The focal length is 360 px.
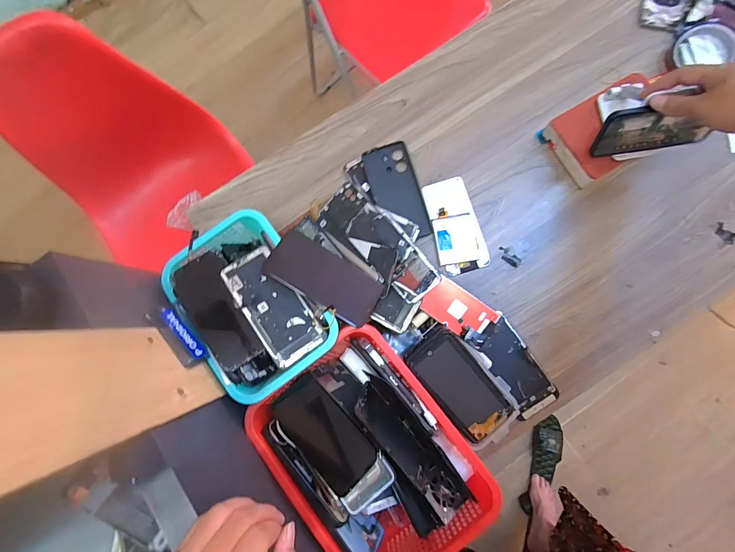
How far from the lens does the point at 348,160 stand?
61.3 centimetres

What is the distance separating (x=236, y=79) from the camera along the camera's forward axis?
1444 mm

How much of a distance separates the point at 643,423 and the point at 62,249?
2043 millimetres

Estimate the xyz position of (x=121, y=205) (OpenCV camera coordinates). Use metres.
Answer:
(-0.614, -0.177, 0.908)

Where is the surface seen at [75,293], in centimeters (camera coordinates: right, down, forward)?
(-29.2, 1.7, 36.3)

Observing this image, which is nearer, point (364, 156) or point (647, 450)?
point (364, 156)

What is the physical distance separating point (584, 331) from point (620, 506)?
1.06m

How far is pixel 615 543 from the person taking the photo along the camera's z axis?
2.497 ft

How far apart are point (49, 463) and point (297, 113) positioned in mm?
1432

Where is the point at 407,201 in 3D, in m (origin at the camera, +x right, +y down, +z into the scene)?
(0.064, -0.121, 0.591)

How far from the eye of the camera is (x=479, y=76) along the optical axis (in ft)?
2.07

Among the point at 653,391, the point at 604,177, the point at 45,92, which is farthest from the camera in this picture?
the point at 653,391

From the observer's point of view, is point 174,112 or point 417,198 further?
point 174,112

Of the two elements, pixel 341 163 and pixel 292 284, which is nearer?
pixel 292 284

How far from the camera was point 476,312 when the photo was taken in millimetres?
537

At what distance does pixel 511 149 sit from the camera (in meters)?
0.60

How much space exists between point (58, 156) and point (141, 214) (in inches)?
7.80

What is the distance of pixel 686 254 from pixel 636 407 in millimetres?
859

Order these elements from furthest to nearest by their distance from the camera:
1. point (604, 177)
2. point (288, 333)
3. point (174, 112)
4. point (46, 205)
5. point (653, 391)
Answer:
point (46, 205)
point (653, 391)
point (174, 112)
point (604, 177)
point (288, 333)

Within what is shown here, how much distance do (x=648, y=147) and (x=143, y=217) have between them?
1.07 metres

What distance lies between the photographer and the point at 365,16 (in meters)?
1.06

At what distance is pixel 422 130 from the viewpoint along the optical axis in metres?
0.62

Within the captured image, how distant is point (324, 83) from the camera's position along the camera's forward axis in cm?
138.2
